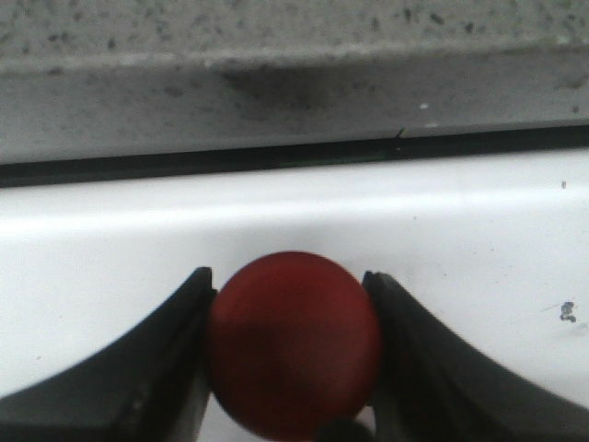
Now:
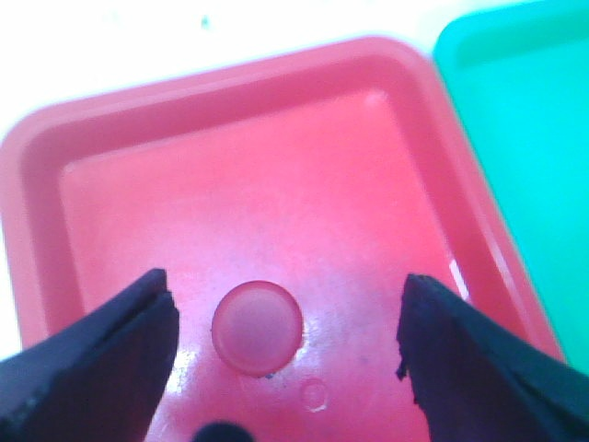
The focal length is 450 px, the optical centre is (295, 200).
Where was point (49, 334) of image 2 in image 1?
out of view
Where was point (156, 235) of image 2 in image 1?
out of view
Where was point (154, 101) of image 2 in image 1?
out of view
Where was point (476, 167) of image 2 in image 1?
out of view
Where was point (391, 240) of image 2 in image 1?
out of view
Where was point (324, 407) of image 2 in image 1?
out of view
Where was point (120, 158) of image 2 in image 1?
out of view
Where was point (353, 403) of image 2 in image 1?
out of view
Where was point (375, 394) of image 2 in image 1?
out of view
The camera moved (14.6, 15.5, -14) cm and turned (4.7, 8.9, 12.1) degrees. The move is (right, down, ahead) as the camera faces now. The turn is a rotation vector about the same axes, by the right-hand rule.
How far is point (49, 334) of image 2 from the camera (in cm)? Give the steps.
Match in image 1: out of view, so can't triangulate
Depth ≈ 21.9 cm
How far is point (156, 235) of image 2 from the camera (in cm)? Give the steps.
Match in image 1: out of view, so can't triangulate
Depth ≈ 26.8 cm
